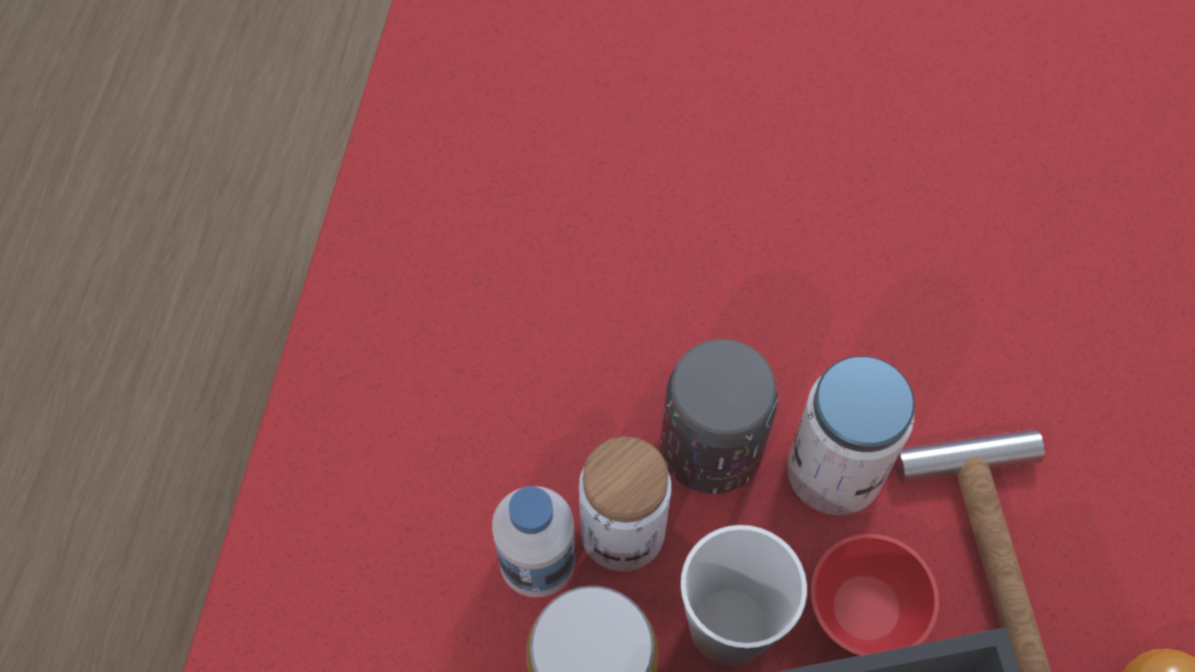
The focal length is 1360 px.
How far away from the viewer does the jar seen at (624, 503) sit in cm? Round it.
Estimated at 92cm.
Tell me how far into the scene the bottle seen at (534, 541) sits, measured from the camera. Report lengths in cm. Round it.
Somewhere near 93cm.
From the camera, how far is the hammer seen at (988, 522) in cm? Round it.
Approximately 102cm.
